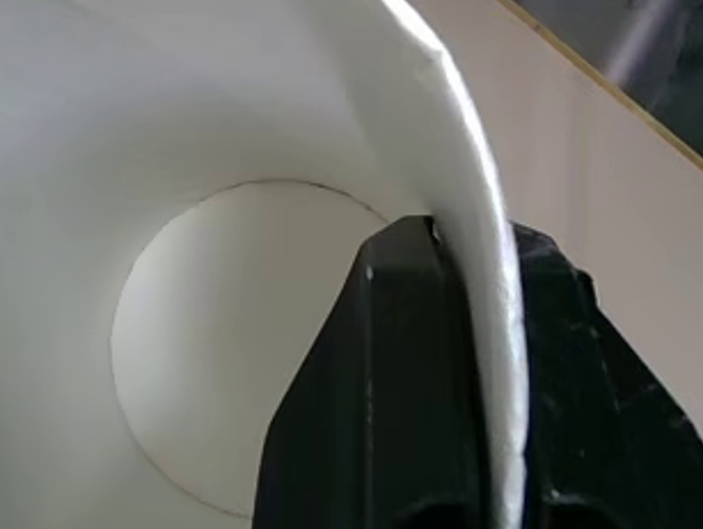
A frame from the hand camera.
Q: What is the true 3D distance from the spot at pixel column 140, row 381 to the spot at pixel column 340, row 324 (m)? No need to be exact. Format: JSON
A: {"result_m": 0.07}
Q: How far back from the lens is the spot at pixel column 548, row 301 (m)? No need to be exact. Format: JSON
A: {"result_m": 0.07}
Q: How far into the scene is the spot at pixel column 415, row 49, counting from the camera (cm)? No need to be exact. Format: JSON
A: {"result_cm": 7}
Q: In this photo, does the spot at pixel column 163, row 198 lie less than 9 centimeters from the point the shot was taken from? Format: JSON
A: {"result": false}
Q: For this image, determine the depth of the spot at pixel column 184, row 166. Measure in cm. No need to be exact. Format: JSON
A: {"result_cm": 12}
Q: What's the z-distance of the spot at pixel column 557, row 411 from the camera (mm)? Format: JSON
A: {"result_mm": 62}
